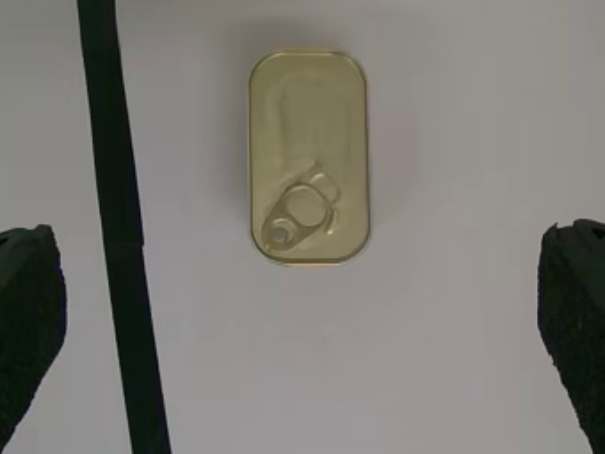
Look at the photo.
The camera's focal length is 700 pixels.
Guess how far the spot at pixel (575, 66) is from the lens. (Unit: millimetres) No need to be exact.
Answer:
381
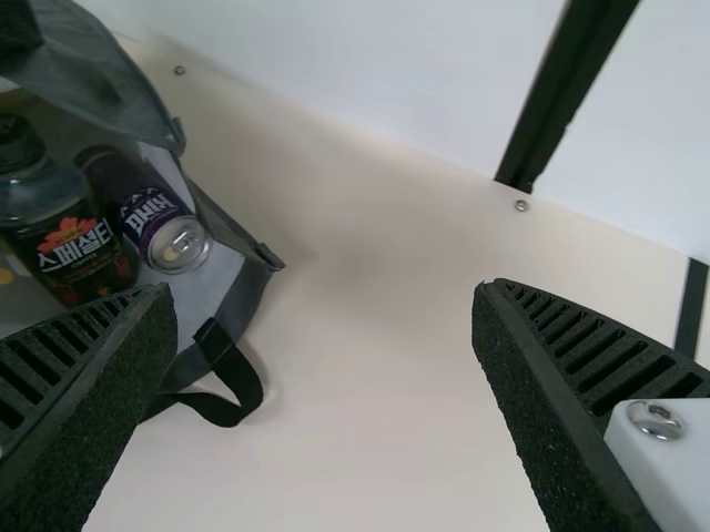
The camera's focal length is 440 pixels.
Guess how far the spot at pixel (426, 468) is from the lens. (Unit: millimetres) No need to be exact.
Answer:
320
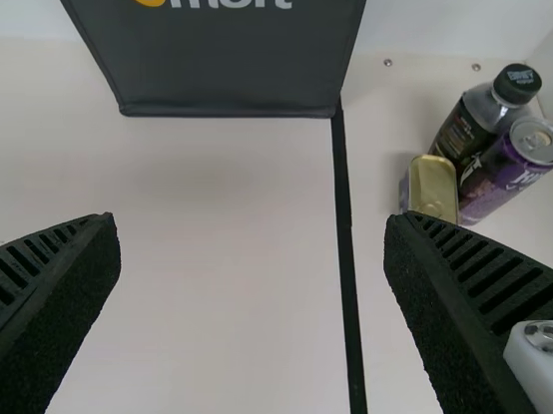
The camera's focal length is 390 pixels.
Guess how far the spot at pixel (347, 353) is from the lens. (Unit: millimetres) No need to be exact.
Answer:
421
